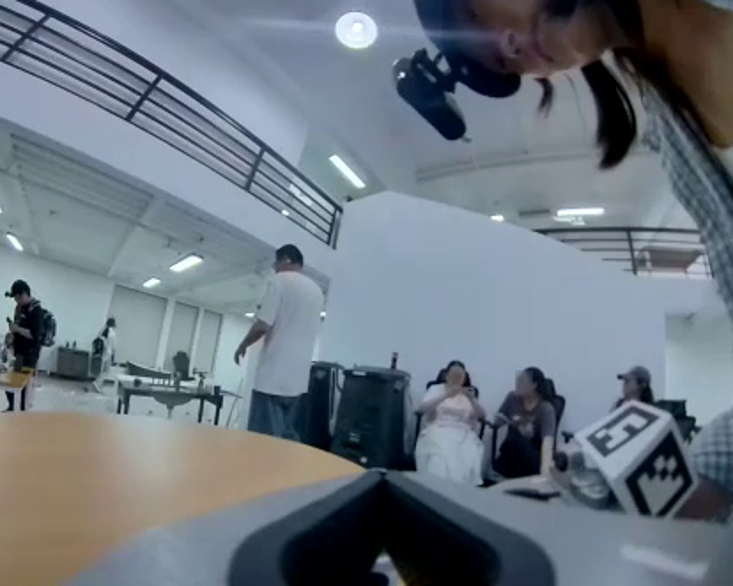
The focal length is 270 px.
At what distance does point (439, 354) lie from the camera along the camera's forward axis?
241.0 centimetres

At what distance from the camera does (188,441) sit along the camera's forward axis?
546 millimetres

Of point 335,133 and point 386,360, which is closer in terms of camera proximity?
point 386,360

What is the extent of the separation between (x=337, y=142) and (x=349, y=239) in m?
1.80

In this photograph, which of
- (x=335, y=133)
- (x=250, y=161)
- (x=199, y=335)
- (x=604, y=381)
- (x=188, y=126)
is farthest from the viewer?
(x=199, y=335)

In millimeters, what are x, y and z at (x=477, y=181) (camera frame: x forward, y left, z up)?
(5183, -2219, 2326)

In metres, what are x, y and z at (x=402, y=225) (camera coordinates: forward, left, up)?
(3.152, -0.423, 0.798)

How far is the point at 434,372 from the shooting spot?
93.26 inches

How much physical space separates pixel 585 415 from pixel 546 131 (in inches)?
173.35

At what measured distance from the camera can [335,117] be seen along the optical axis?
369.4 cm

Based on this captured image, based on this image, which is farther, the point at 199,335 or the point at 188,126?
the point at 199,335

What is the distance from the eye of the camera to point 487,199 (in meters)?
5.53

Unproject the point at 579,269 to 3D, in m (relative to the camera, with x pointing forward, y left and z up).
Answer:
(2.099, -1.942, 0.280)

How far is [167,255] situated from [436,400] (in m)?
3.98

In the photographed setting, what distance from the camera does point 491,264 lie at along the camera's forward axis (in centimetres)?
250.6

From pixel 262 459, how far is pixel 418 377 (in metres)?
2.06

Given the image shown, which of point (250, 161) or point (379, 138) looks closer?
point (250, 161)

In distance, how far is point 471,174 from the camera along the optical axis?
16.550ft

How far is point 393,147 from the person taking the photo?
4.88 metres

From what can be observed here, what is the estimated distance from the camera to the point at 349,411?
2003 millimetres

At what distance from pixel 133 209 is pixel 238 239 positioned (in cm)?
121.2

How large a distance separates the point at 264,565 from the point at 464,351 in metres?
2.51

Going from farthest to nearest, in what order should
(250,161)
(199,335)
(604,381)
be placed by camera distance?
1. (199,335)
2. (250,161)
3. (604,381)
